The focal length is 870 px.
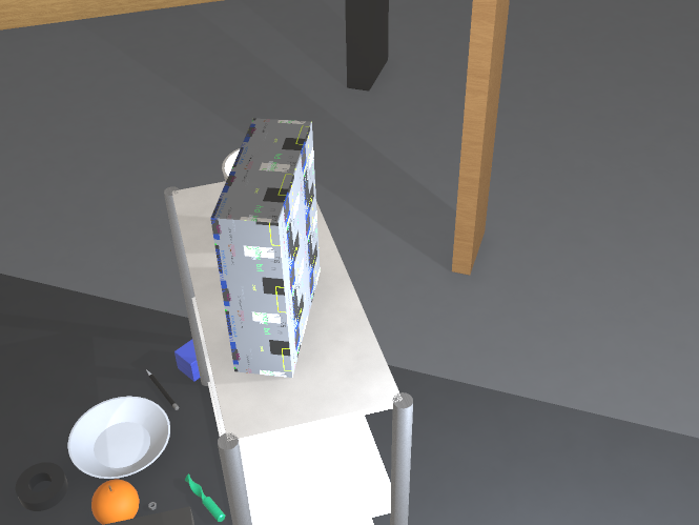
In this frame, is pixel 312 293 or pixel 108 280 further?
pixel 108 280

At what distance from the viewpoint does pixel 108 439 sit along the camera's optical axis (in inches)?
50.33

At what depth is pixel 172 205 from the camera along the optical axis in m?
1.125

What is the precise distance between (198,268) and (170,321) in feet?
1.597

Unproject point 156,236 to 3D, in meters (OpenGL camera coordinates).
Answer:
(-0.593, 0.081, -2.656)

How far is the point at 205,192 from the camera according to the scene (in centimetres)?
111.9

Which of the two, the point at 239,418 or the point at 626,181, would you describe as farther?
the point at 626,181

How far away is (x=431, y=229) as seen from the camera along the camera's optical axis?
2.653 m

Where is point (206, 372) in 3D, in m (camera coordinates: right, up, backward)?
(-0.220, -0.170, -1.339)

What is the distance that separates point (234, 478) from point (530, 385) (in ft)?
4.784

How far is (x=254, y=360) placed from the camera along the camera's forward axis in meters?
0.869

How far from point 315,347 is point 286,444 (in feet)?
0.613

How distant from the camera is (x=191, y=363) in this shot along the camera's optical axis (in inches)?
52.75

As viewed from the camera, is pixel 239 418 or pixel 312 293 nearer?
pixel 239 418

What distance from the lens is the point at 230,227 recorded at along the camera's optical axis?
75.8 centimetres

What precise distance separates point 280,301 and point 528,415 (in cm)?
62.7

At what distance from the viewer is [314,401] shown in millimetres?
856
